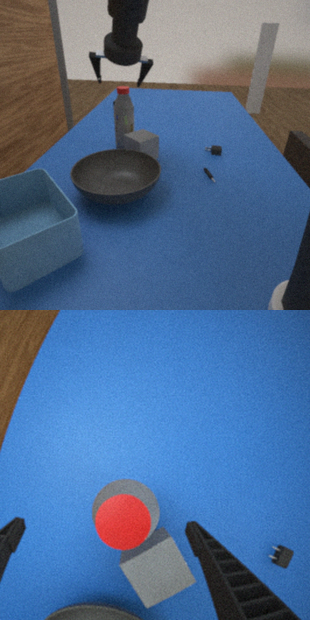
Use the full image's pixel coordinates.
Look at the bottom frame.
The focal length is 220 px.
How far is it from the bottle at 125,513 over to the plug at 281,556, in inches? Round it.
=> Estimated: 11 inches.
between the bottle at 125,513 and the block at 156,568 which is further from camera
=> Looks like the block.
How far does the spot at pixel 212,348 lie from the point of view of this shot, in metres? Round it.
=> The camera is 0.31 metres from the spot at pixel 212,348.
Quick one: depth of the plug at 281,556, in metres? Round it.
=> It's roughly 0.27 metres from the lens.
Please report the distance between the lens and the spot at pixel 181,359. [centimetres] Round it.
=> 30 centimetres or so.
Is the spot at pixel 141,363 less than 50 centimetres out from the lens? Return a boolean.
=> true
